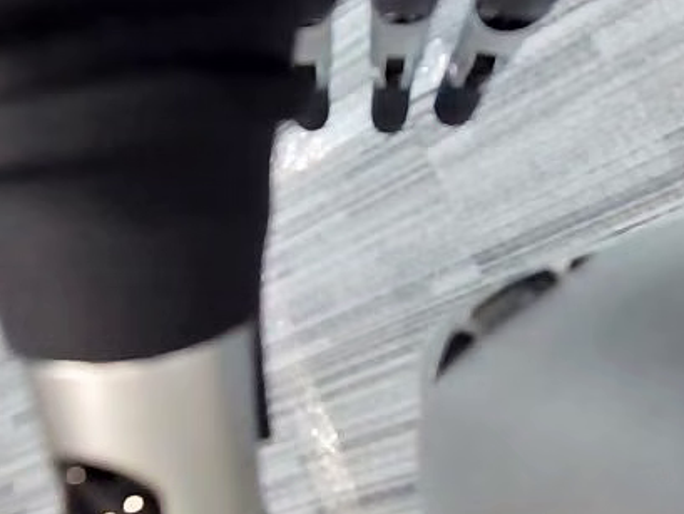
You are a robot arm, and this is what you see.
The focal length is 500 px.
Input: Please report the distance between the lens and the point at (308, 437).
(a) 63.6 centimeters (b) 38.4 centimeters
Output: a
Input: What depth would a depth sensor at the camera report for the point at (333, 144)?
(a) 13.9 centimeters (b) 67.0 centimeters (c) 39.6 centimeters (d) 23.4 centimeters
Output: b
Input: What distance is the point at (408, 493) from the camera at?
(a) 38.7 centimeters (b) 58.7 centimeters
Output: b
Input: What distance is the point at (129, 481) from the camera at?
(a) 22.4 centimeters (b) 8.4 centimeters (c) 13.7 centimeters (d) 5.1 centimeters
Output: d
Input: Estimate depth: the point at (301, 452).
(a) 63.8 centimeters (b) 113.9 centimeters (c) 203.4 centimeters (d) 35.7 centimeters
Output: a
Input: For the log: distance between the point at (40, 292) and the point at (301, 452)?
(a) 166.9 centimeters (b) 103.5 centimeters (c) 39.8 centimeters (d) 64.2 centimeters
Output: d
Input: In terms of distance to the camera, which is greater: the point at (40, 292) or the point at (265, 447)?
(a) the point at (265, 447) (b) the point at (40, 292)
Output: a
